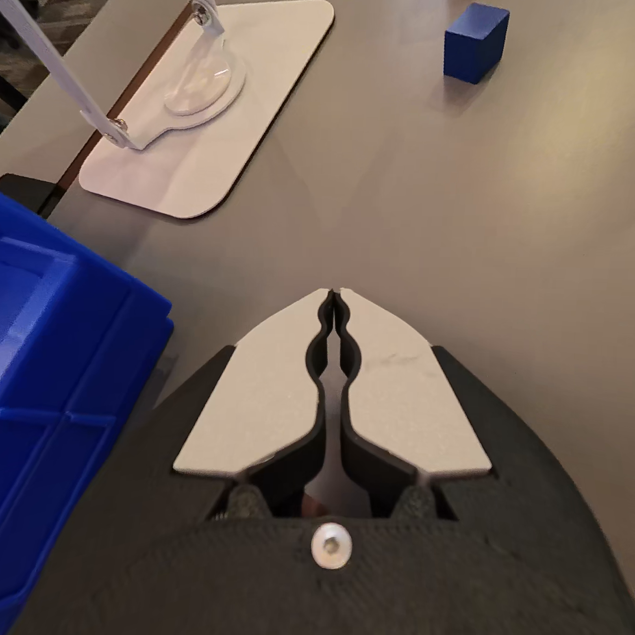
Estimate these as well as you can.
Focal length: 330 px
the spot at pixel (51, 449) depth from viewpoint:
14.1 centimeters
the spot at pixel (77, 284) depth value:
13.5 centimeters
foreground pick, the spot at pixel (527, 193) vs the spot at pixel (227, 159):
The spot at pixel (527, 193)
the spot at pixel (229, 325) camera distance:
19.4 centimeters
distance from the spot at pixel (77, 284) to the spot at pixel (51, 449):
6.9 centimeters
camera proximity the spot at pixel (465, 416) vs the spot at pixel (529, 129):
The spot at pixel (465, 416)
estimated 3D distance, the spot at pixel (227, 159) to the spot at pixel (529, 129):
19.5 centimeters
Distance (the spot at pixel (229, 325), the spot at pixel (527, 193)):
17.6 centimeters
